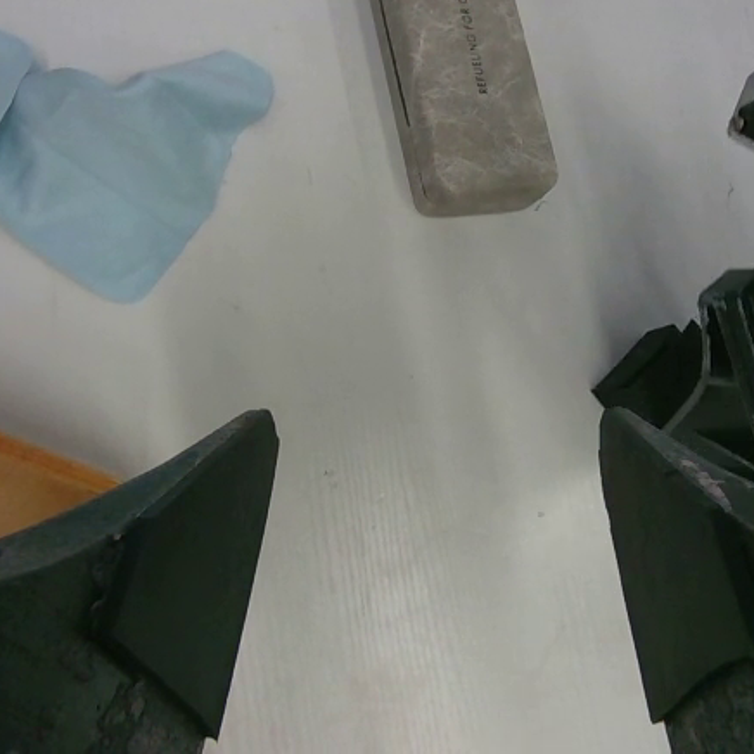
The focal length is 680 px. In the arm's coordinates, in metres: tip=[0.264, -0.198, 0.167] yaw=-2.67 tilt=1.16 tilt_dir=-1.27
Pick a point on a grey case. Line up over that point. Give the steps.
Grey case: pixel (471, 121)
Going straight down, the gripper lands at: (306, 467)
Gap right in the image ≈ 0.063 m
Gap up in the image ≈ 0.156 m
Image right, in the arm's axes = (cos(yaw), sin(yaw)) = (cos(-2.67), sin(-2.67)) = (-0.891, -0.454)
Image up, in the arm's axes = (-sin(yaw), cos(yaw)) = (0.454, -0.891)
Move = gap right × image right + gap up × image up = 0.063 × (-0.891, -0.454) + 0.156 × (0.454, -0.891) = (0.015, -0.168) m
Target = tip + move = (0.264, -0.198) + (0.015, -0.168) = (0.279, -0.366) m
Length of the move = √(0.015² + (-0.168)²) = 0.169 m
Already lined up (within 0.02 m)? 0.169 ≥ 0.02, so no
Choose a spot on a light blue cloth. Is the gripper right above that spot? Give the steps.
Light blue cloth: pixel (101, 173)
Going straight down, the gripper lands at: (306, 467)
Gap right in the image ≈ -0.091 m
Gap up in the image ≈ 0.114 m
Image right, in the arm's axes = (cos(yaw), sin(yaw)) = (cos(-2.67), sin(-2.67)) = (-0.891, -0.454)
Image up, in the arm's axes = (-sin(yaw), cos(yaw)) = (0.454, -0.891)
Move = gap right × image right + gap up × image up = -0.091 × (-0.891, -0.454) + 0.114 × (0.454, -0.891) = (0.133, -0.060) m
Target = tip + move = (0.264, -0.198) + (0.133, -0.060) = (0.397, -0.258) m
Length of the move = √(0.133² + (-0.060)²) = 0.146 m
Lined up (within 0.02 m)? 0.146 ≥ 0.02, so no
